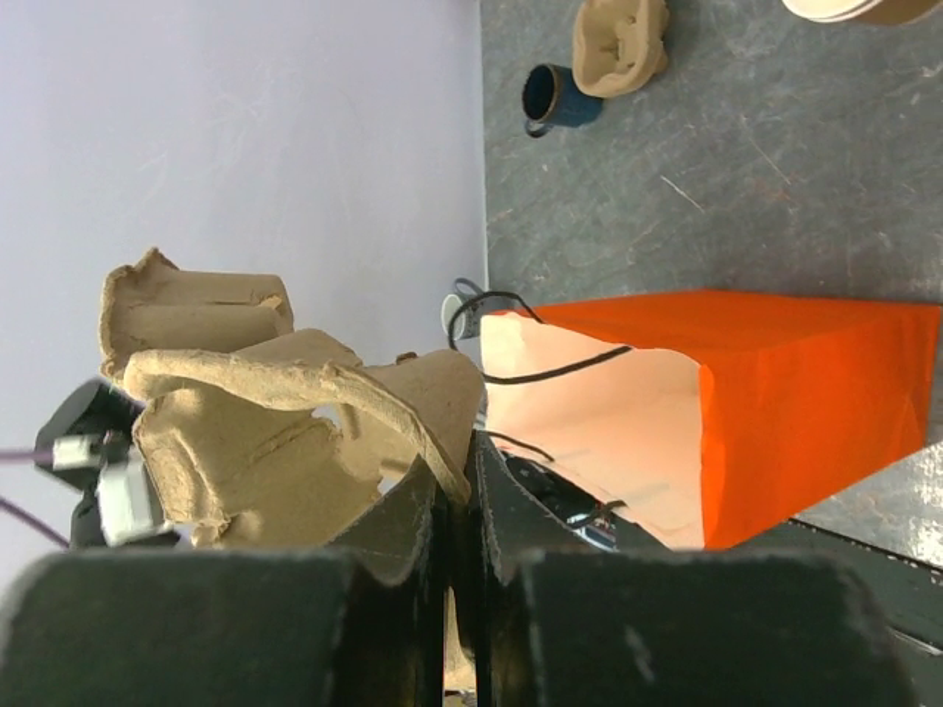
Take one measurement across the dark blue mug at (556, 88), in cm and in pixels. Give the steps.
Physical size ≈ 7.1 cm
Edge pixels: (549, 63), (567, 126)
Size in the image = √((567 - 549)² + (126 - 63)²) = 66 px
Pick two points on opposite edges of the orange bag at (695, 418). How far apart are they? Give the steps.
Physical size ≈ 32.7 cm
Edge pixels: (488, 411), (923, 427)
Size in the image = √((923 - 488)² + (427 - 411)²) = 435 px
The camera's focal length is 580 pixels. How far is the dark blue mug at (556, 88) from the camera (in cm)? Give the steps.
Depth = focal length × physical size / size in the image = 580 × 7.1 / 66 = 62.4 cm
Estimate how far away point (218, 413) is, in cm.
15.8
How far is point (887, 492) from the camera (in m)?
0.464
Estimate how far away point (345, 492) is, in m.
0.177
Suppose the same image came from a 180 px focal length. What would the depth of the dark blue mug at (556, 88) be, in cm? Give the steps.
Depth = focal length × physical size / size in the image = 180 × 7.1 / 66 = 19.4 cm
